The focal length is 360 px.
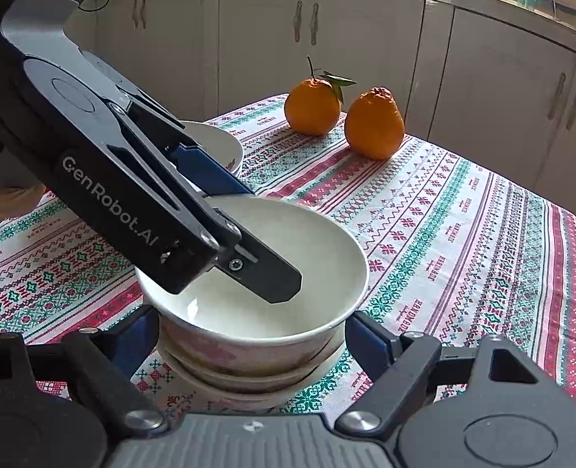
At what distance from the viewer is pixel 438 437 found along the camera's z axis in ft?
0.166

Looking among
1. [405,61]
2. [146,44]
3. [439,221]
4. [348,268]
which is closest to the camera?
[348,268]

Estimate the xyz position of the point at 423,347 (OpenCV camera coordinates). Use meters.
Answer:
(0.038, 0.031, 0.094)

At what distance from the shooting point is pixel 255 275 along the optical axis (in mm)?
139

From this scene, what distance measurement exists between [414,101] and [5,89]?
112.0 cm

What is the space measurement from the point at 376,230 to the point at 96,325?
265 millimetres

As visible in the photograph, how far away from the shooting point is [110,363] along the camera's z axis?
7.5cm

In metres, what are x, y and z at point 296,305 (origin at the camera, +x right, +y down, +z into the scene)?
(0.005, 0.035, 0.179)

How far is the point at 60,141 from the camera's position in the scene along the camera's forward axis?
0.077 m

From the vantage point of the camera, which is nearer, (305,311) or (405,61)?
(305,311)

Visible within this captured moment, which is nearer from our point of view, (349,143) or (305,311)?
(305,311)

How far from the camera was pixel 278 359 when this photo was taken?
0.131m

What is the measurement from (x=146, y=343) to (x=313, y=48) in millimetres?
1183

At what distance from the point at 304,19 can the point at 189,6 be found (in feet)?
1.682

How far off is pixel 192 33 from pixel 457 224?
1328 mm

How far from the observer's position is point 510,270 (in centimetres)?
33.4

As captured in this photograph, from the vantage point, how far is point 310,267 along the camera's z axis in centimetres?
18.5

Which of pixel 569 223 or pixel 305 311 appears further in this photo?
pixel 569 223

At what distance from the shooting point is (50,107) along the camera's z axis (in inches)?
2.90

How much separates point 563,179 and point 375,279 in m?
0.961

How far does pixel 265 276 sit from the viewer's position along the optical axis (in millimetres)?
141

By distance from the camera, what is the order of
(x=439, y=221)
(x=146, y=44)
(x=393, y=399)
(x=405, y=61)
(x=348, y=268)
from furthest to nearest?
(x=146, y=44)
(x=405, y=61)
(x=439, y=221)
(x=348, y=268)
(x=393, y=399)

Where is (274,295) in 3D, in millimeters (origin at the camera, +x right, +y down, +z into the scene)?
(-5, 24, 145)
